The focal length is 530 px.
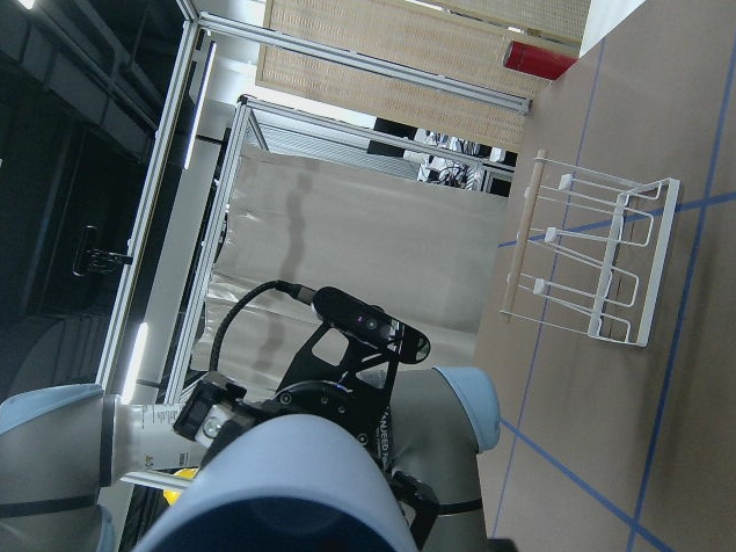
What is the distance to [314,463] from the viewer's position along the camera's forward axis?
138 mm

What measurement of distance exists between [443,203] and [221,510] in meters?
1.786

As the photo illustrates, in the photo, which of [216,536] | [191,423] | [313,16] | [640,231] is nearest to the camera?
[216,536]

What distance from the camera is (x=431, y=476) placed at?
16.60 inches

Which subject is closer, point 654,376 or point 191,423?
point 191,423

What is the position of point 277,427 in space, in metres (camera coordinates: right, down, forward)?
(-0.026, 0.044, 0.157)

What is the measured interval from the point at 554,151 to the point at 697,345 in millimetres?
678

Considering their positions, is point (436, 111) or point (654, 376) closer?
point (654, 376)

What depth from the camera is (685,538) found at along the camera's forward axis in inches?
21.98

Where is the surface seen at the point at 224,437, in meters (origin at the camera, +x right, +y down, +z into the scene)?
(-0.075, 0.084, 0.278)

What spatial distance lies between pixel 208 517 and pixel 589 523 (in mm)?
739

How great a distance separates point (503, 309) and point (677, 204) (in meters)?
0.267

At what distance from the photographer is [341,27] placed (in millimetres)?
1688

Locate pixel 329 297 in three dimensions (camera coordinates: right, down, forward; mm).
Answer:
(-26, 15, 366)

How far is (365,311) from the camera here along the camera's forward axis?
37.4 centimetres

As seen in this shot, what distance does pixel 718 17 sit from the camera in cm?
70.3

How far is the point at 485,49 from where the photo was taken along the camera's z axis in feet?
5.553

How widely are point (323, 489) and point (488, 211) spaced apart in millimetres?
1834

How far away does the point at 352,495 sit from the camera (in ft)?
0.423

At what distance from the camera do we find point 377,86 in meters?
1.741

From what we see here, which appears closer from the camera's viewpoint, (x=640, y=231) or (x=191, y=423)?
(x=191, y=423)

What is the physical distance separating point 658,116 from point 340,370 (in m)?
0.680

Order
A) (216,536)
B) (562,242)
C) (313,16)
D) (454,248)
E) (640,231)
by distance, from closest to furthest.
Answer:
(216,536) → (640,231) → (562,242) → (313,16) → (454,248)
